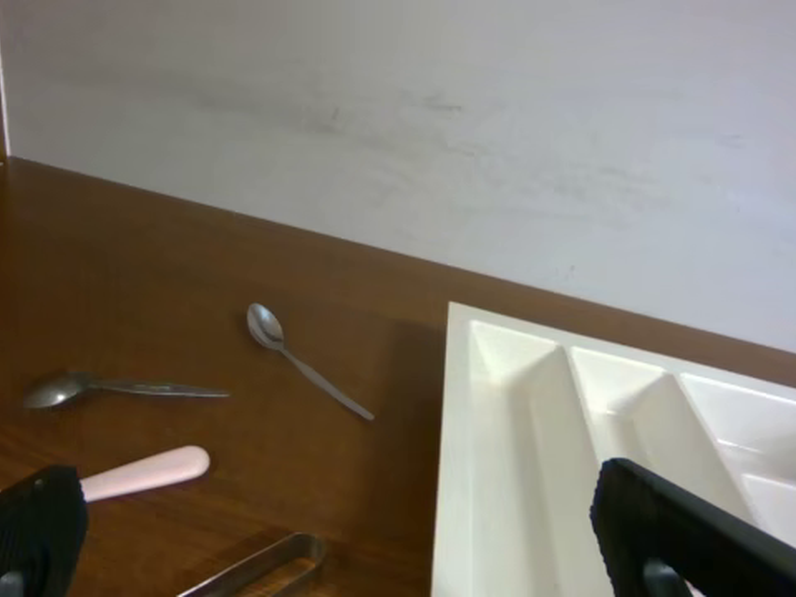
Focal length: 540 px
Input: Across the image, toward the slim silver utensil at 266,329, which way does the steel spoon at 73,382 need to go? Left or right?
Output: right
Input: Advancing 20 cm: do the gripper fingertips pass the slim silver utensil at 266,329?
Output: nope
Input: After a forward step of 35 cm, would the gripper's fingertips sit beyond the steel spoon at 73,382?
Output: yep
